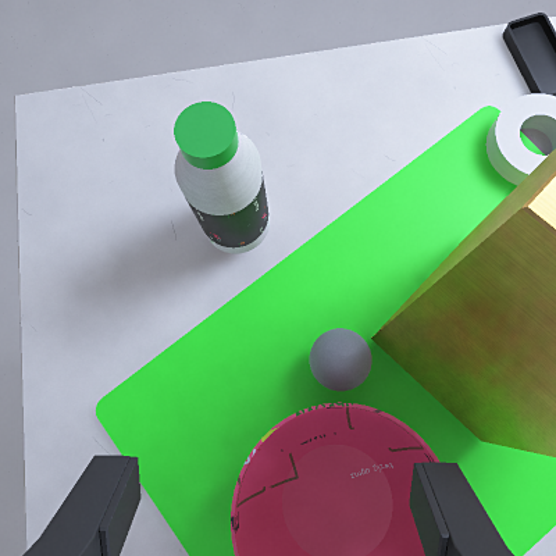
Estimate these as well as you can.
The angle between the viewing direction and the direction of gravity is 14 deg.
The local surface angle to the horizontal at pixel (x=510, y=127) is 0 deg.
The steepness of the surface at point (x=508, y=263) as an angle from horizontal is 90 deg.
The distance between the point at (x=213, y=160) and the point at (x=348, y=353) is 0.140 m.
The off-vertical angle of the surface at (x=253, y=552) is 22 deg.
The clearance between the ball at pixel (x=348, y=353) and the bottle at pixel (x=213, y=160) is 0.080 m.
